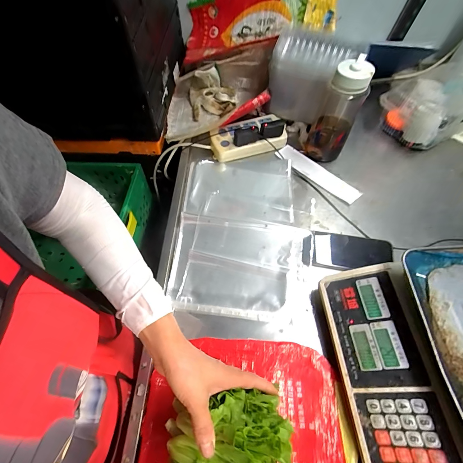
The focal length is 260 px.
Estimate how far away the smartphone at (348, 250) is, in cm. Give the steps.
Edge pixels: (312, 248), (393, 258)
Actual span across the line of sight ≈ 15.8 cm
Apparent span = sqrt((393 - 312)^2 + (258 - 248)^2) = 82 px
Distance from the camera = focal length * actual span / apparent span = 260 * 15.8 / 82 = 50.1 cm
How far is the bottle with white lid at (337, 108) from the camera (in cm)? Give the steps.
Edge pixels: (365, 55), (309, 157)
Actual span across the line of sight ≈ 25.0 cm
Apparent span = sqrt((365 - 309)^2 + (157 - 55)^2) = 116 px
Distance from the camera = focal length * actual span / apparent span = 260 * 25.0 / 116 = 56.0 cm
